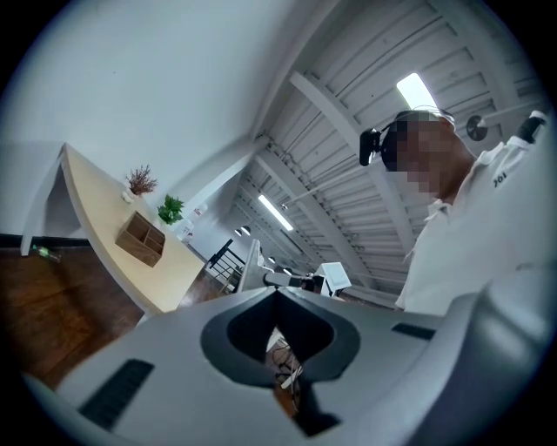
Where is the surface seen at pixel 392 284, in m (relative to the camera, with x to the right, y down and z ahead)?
(3.440, 1.877, 3.034)

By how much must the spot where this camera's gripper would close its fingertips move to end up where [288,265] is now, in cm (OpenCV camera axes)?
(38.5, 165.5, 499.6)

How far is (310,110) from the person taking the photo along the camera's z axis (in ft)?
4.792

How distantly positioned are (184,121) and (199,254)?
408.2cm

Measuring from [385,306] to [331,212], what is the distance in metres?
3.432

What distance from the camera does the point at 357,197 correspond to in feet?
6.840

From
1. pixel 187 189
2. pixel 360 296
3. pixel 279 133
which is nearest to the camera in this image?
pixel 187 189

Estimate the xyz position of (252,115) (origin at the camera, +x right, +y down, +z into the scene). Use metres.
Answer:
(-0.367, -1.525, 1.542)

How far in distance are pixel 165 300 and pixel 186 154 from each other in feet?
4.909

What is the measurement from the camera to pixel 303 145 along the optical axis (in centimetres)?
199.9

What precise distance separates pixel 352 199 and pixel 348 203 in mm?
128

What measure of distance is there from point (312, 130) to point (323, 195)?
129.6 centimetres

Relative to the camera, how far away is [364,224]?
2415 mm

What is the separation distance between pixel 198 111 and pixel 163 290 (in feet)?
4.352

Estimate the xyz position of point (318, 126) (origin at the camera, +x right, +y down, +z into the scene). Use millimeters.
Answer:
(565, -1380, 1599)

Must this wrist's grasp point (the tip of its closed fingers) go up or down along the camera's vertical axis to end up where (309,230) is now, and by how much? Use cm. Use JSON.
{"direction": "down", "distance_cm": 19.1}

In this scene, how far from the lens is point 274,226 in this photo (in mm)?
4670

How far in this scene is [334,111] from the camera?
1.087 metres

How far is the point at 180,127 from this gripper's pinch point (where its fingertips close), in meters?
1.407

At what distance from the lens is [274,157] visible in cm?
250.8

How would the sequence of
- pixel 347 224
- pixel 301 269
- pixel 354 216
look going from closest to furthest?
pixel 354 216, pixel 347 224, pixel 301 269

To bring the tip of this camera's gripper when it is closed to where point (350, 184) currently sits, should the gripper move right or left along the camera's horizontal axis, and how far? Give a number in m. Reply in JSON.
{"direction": "right", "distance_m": 1.192}

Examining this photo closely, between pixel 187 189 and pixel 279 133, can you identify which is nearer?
pixel 187 189

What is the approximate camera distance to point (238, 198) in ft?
15.236

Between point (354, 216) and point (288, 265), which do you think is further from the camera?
point (288, 265)

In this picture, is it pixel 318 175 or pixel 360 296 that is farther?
pixel 360 296

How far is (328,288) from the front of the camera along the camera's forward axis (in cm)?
25.0
